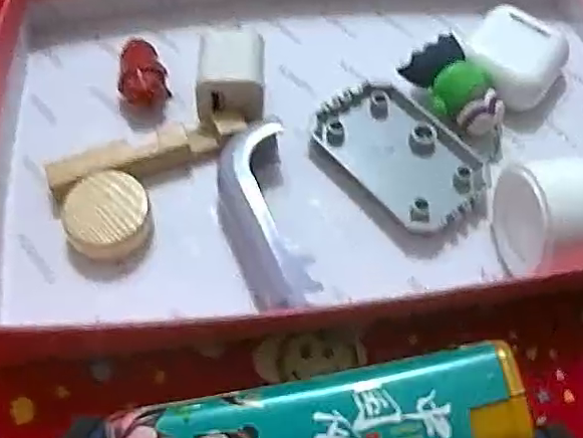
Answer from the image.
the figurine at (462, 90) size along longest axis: 4.4 cm
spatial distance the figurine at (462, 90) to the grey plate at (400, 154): 3.6 cm
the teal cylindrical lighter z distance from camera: 10.7 cm
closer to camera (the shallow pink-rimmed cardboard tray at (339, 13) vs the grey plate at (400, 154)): the grey plate
